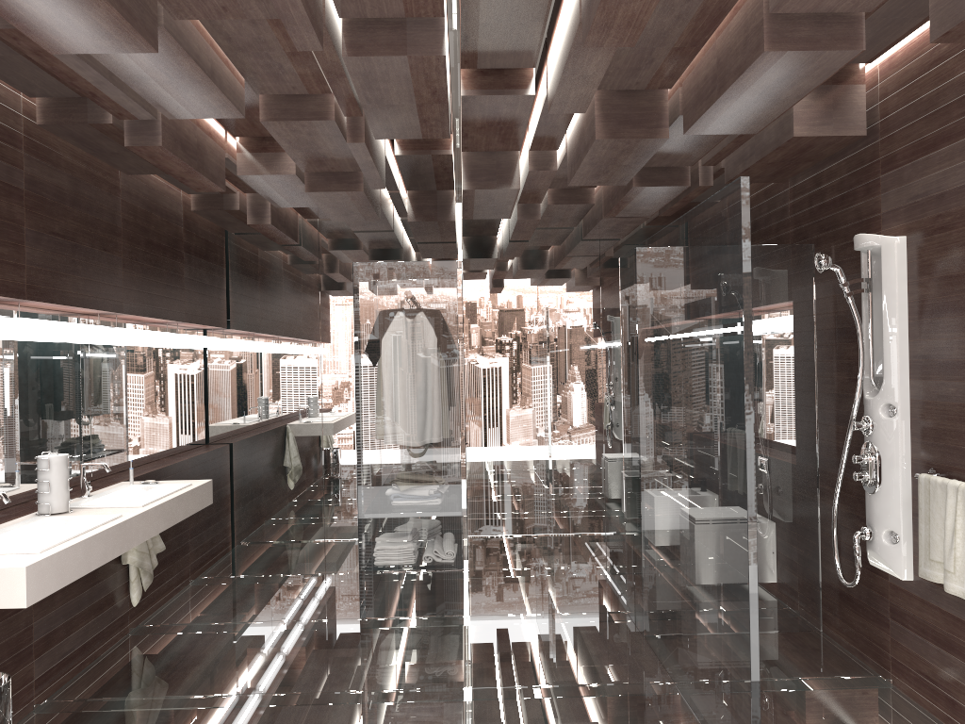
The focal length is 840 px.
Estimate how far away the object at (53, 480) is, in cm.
360.4
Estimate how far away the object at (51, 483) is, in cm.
359.9
